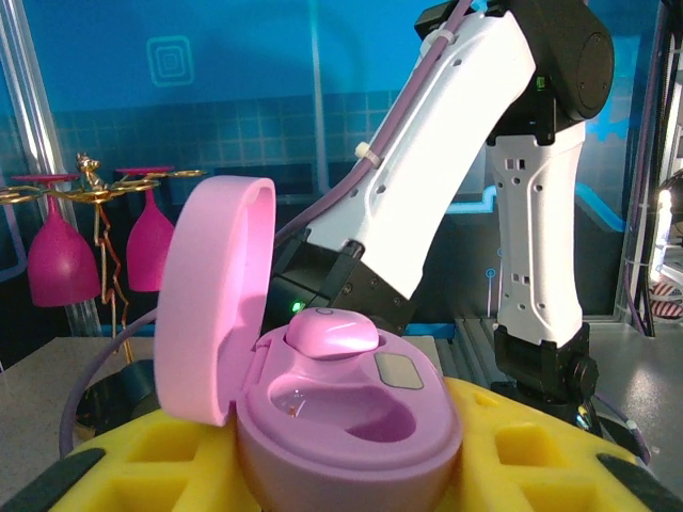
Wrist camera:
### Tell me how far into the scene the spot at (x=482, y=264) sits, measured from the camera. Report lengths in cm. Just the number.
73.1

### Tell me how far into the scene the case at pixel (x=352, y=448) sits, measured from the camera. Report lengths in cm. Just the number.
5.7

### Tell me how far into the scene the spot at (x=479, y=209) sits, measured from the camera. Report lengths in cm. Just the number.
70.7

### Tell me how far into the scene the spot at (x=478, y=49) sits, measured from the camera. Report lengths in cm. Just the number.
24.2

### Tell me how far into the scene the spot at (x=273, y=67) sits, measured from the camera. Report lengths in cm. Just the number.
67.9

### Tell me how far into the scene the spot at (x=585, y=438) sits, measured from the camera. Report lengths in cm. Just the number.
6.5

